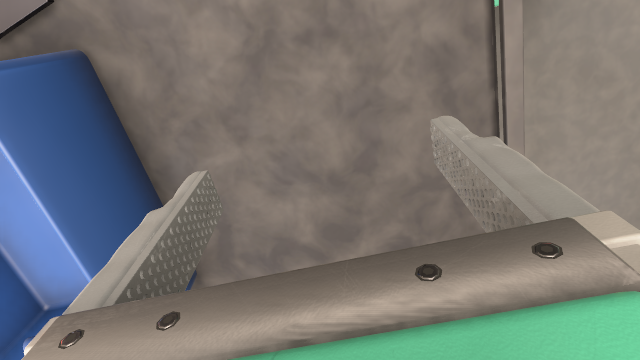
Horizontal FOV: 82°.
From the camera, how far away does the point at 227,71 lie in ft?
1.09

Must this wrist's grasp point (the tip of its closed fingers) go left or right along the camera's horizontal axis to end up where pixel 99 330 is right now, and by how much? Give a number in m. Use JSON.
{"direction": "left", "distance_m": 0.045}

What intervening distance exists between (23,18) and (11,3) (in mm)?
13

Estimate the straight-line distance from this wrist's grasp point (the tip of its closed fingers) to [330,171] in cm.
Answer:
18.9

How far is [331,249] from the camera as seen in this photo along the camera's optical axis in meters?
0.41

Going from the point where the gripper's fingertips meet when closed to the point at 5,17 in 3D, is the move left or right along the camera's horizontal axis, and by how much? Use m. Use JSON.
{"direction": "left", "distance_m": 0.260}

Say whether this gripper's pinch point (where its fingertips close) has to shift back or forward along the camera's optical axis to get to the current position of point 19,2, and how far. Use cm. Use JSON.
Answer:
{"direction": "forward", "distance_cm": 11.6}

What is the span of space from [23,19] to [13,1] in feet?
0.04

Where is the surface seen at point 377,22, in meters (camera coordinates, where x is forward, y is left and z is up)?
(0.316, -0.049, 0.134)

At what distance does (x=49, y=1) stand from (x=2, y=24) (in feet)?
0.15

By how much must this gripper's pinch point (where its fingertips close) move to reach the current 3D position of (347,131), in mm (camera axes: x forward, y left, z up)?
(171, -26, 40)

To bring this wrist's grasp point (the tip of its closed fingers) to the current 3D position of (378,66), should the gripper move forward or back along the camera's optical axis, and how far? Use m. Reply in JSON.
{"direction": "forward", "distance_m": 0.146}

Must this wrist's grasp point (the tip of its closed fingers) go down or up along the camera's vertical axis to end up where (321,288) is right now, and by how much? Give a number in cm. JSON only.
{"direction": "down", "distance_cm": 2.7}

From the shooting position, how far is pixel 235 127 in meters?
0.35

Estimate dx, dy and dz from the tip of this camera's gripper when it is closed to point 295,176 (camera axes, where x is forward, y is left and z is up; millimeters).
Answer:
(191, 26, -3)

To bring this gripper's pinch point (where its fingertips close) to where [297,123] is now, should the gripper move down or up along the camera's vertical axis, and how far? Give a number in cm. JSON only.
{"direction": "up", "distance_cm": 4.7}

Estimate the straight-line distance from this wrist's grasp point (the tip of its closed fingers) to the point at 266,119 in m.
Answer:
0.18

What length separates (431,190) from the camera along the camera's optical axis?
1.257ft

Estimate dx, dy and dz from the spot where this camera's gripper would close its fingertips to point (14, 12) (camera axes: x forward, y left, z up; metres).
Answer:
(0.119, 0.252, 0.131)

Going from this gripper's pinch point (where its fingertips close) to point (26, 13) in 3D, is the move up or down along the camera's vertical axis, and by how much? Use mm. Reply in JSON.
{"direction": "up", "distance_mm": 130}
